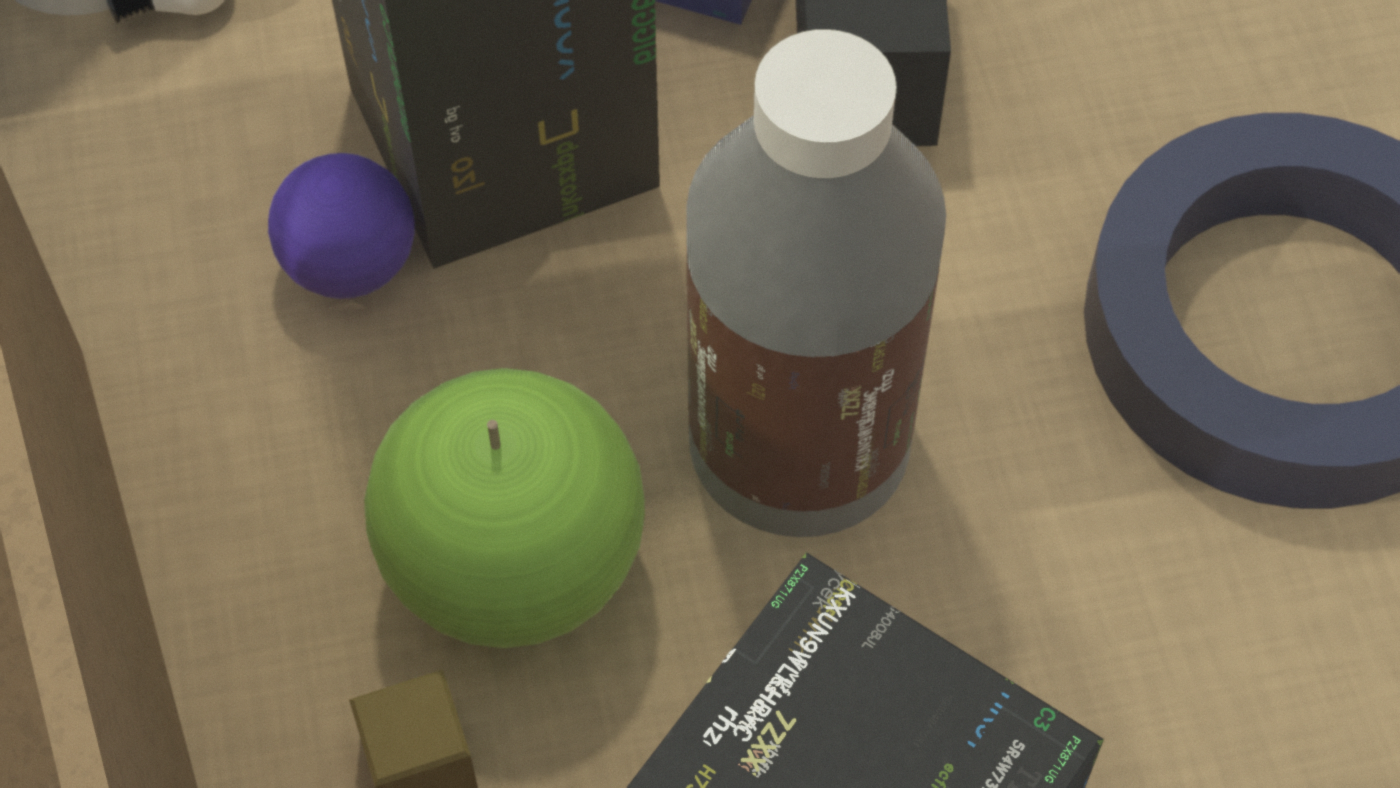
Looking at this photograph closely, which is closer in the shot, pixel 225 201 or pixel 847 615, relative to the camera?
pixel 847 615

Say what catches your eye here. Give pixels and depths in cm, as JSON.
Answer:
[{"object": "ball", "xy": [341, 225], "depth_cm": 62.8}, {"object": "bottle", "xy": [810, 293], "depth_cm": 52.5}]

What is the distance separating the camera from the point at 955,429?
638 mm

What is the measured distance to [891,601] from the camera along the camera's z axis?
0.612 meters

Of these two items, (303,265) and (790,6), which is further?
(790,6)

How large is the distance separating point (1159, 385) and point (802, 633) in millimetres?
216

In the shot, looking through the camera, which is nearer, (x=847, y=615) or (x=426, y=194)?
(x=847, y=615)

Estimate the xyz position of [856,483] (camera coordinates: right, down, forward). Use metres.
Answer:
(0.040, 0.023, 0.602)

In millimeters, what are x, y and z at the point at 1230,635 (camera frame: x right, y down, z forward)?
(137, 62, 607)

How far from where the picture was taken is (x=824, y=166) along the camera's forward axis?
0.503 m

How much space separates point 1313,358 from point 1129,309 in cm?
5.9

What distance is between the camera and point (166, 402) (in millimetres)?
642

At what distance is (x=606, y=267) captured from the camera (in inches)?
26.15

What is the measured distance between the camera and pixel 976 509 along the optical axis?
62.6 centimetres

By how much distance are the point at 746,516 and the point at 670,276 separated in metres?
0.081

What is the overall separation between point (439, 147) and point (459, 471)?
10.2 cm

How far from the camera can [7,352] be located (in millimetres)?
461

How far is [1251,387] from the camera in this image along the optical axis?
0.617m
